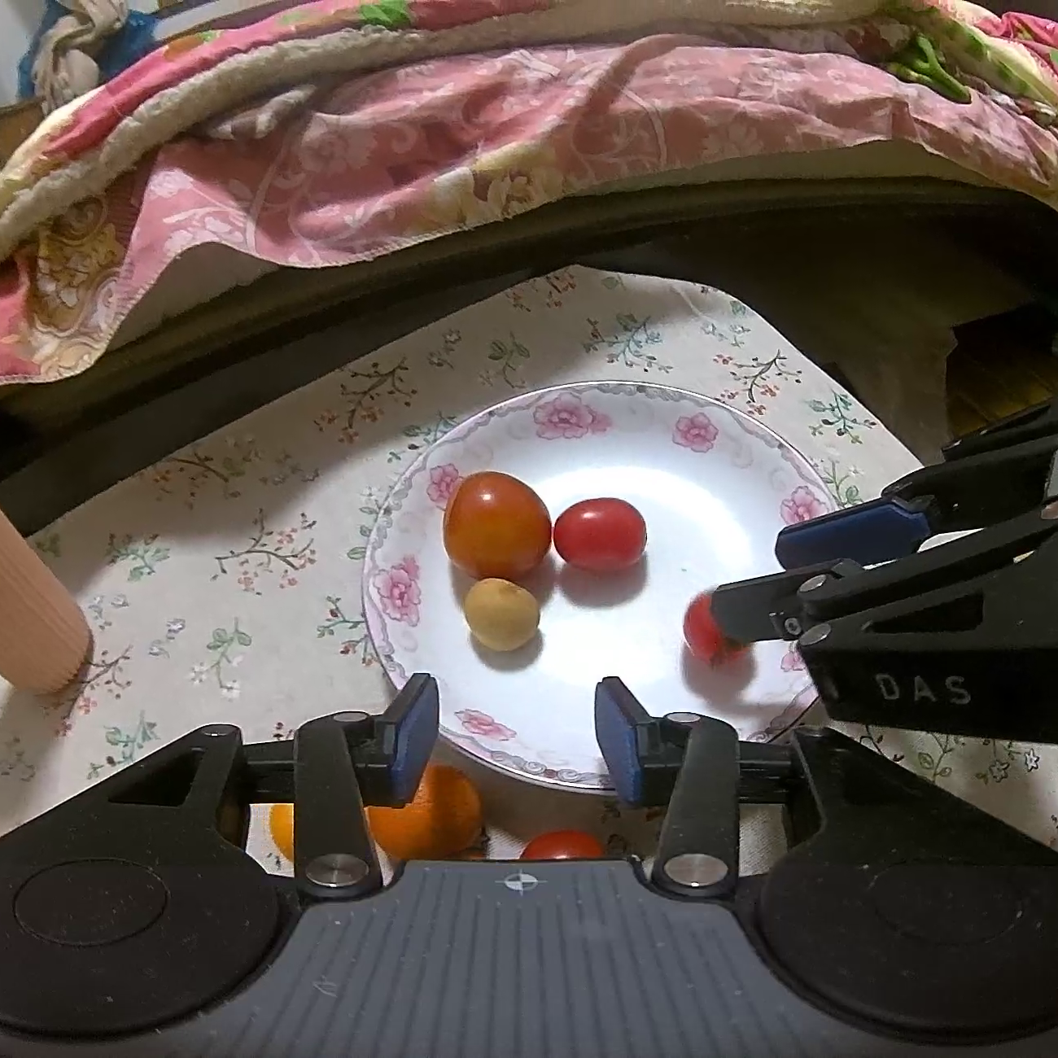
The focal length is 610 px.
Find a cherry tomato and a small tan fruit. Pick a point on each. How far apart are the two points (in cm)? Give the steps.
Cherry tomato: at (600, 534), depth ≈ 22.0 cm
Small tan fruit: at (502, 615), depth ≈ 21.2 cm
Gap across the image ≈ 4.5 cm
Depth gap = 22.0 - 21.2 = 0.8 cm
Straight-line distance = √(gap across the image² + depth gap²) = √(4.5² + 0.8²) = 4.6 cm
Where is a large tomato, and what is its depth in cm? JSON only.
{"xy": [496, 526], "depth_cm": 21.9}
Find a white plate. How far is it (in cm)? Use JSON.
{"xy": [693, 497], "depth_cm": 25.6}
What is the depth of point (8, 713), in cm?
22.3
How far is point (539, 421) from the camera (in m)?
0.27
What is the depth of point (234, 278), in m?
0.27
